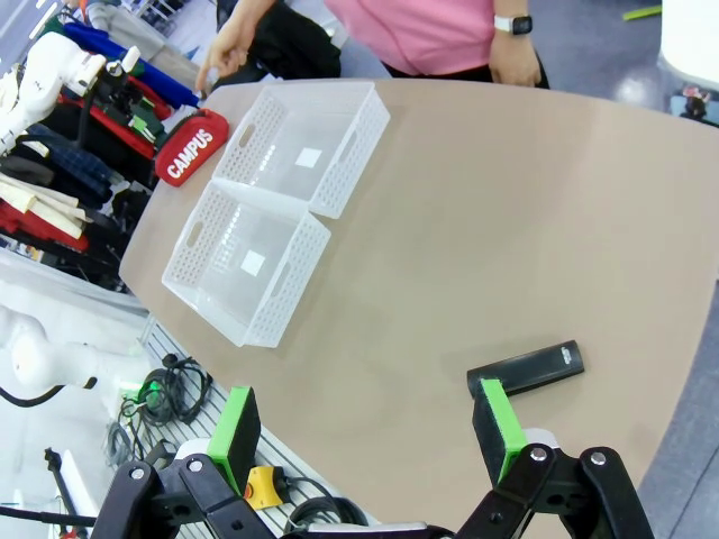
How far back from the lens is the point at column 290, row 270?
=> 556 mm
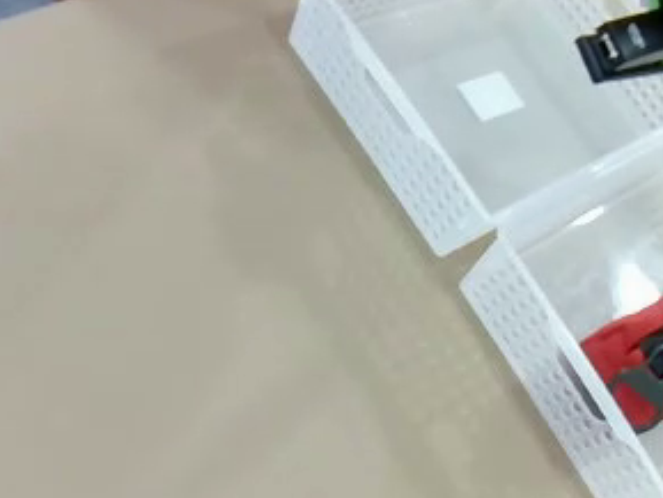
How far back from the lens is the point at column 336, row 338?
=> 501 mm
